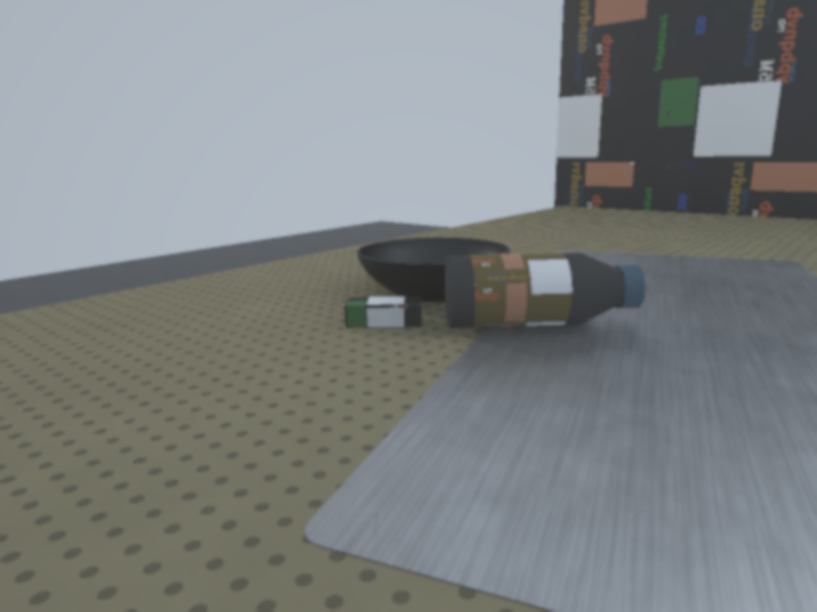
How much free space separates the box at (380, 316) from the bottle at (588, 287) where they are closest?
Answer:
approx. 1.7 cm
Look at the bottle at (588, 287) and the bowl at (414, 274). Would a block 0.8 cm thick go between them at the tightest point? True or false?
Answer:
true
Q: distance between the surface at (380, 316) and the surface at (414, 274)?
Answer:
approx. 4.9 cm
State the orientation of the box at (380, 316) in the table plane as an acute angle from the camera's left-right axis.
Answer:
approx. 2 deg
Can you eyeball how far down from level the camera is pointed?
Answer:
approx. 16 deg
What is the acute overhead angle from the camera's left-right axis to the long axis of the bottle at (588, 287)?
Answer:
approx. 2 deg
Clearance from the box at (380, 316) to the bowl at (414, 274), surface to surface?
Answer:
approx. 2.0 cm
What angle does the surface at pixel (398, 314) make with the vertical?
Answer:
approx. 0 deg
